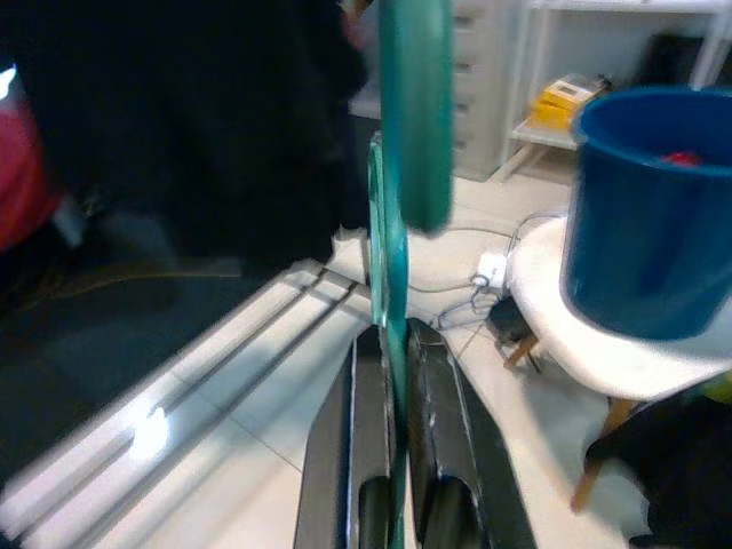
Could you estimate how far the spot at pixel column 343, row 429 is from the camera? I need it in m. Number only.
0.074
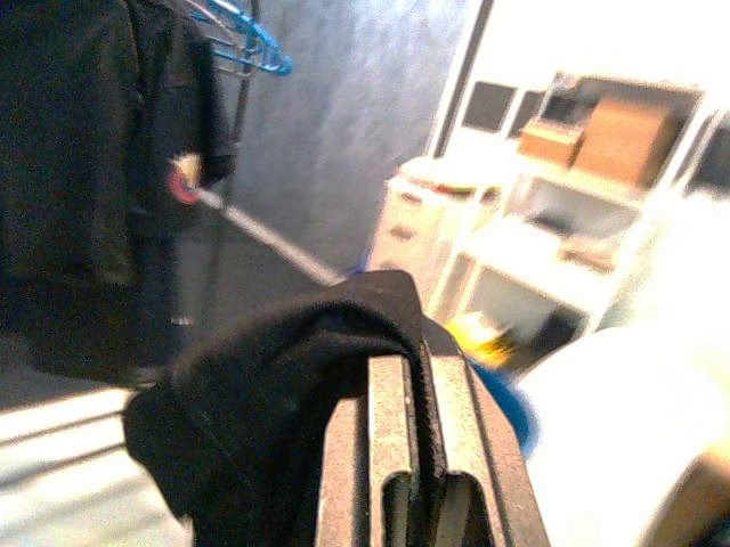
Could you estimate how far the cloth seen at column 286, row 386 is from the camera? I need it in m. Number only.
0.091
